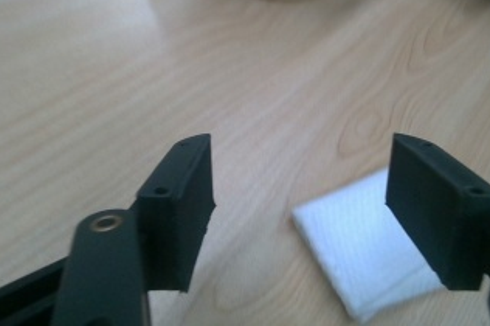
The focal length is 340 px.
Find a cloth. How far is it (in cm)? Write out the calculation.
Position in the image: (380, 275)
Opposite edges: (338, 190), (391, 303)
Size in the image = sqrt((391 - 338)**2 + (303 - 190)**2) = 125 px
True size ~ 6.0 cm
Distance = focal length * true size / size in the image = 340 * 6.0 / 125 = 16.3 cm
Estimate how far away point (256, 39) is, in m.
0.25
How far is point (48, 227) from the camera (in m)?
0.15
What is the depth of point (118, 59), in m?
0.22
